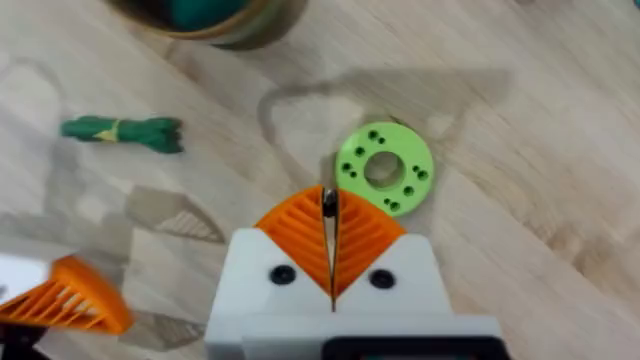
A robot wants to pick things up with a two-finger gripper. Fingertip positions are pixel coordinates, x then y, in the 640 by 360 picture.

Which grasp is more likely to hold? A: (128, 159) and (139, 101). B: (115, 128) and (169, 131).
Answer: A

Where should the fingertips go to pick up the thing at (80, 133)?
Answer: [[124, 108], [128, 151]]

